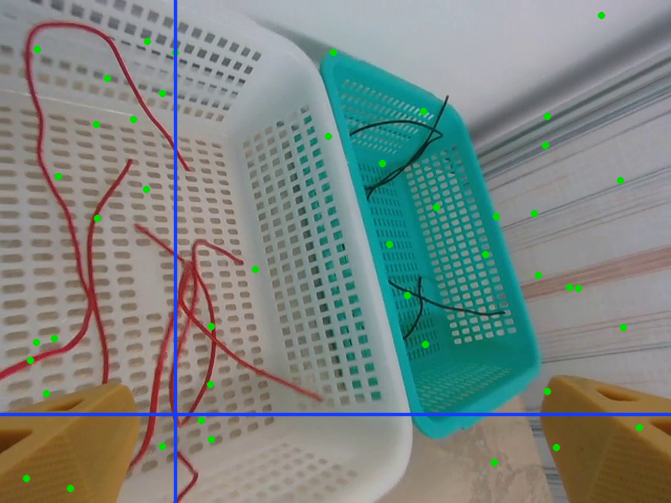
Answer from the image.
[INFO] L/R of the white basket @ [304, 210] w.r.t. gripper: left
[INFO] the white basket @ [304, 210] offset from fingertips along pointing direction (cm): 26.1
